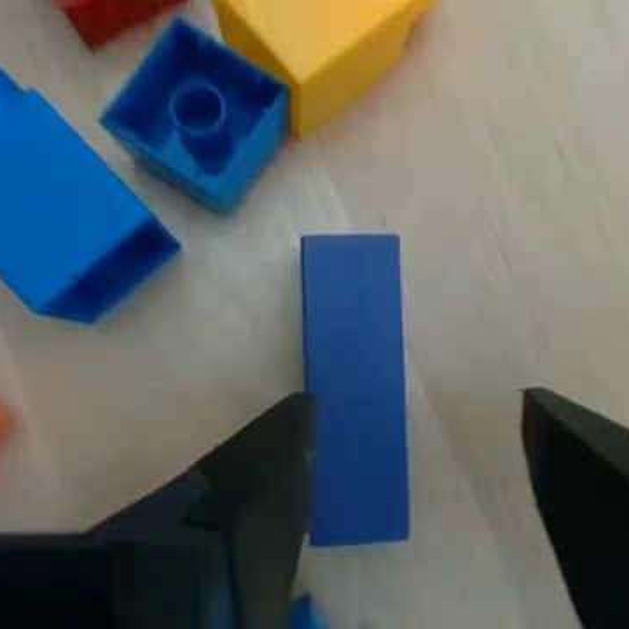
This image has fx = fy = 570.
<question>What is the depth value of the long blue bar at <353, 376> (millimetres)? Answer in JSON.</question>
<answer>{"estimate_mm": 134}</answer>
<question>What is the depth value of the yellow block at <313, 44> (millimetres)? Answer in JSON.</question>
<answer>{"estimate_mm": 125}</answer>
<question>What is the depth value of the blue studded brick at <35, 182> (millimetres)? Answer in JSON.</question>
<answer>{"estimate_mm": 116}</answer>
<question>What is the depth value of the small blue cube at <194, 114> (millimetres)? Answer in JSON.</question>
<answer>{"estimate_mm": 135}</answer>
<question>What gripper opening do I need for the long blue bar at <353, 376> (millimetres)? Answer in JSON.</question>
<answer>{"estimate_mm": 23}</answer>
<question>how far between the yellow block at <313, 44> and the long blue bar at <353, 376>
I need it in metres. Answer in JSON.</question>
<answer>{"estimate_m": 0.075}</answer>
